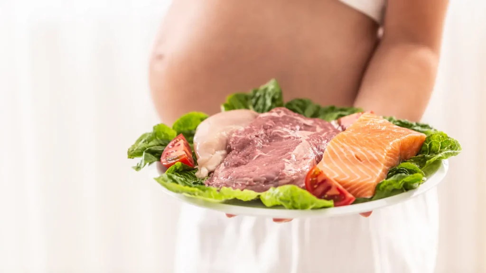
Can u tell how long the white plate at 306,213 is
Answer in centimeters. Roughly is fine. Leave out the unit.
24
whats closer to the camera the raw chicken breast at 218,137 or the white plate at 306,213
white plate
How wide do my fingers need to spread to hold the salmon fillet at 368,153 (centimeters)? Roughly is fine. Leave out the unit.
6
